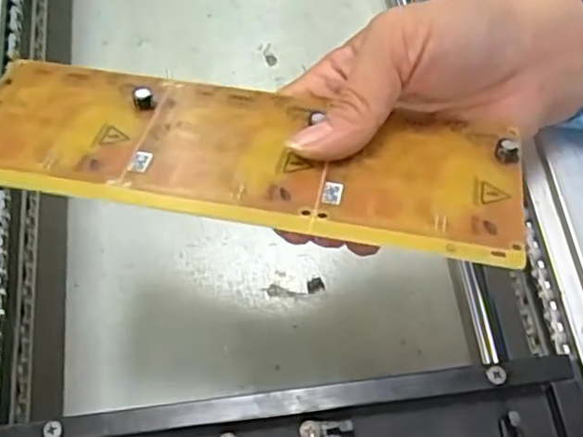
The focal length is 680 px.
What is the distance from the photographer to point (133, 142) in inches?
10.23

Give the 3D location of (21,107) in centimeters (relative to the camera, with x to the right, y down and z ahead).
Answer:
(-10.8, -4.4, 27.3)

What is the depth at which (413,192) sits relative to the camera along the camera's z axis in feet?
0.81

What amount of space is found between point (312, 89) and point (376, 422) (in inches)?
5.35

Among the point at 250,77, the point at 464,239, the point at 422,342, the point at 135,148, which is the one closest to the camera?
the point at 464,239

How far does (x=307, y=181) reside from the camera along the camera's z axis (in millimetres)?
249

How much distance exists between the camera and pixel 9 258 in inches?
12.25

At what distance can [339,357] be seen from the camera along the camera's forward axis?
0.39 m

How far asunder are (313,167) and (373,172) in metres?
0.02

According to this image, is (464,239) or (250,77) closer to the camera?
(464,239)

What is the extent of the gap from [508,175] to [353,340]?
17.0cm

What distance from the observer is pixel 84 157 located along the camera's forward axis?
253 millimetres

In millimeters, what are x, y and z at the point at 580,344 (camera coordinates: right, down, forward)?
(116, 50, 275)

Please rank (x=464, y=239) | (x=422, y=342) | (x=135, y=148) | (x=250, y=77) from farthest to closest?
(x=250, y=77), (x=422, y=342), (x=135, y=148), (x=464, y=239)

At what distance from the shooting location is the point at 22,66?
0.29m

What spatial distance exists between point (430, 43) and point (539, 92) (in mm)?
56

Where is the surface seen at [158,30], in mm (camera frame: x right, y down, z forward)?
(-96, -136, 493)

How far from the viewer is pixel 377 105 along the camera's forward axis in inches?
9.73

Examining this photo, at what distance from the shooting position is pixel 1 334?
0.29 m

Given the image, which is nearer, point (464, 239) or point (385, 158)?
point (464, 239)

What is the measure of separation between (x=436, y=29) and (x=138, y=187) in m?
0.12

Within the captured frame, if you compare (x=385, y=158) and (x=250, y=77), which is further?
(x=250, y=77)

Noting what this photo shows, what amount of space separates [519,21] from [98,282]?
27.2 cm
